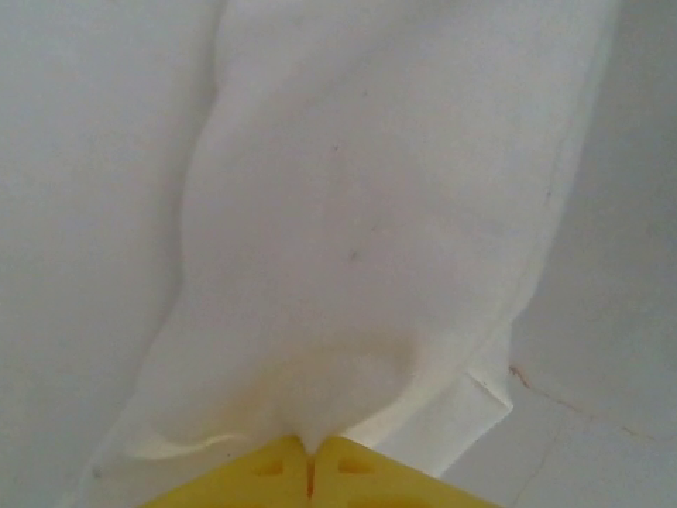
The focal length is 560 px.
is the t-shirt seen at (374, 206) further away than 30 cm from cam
no
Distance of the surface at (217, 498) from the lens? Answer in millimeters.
roughly 71 mm
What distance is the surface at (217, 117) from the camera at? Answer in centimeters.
roughly 10.9 cm
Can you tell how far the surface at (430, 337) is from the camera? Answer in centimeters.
roughly 12.3 cm
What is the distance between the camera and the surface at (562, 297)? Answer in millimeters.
roughly 143 mm
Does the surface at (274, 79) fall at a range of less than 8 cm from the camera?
no
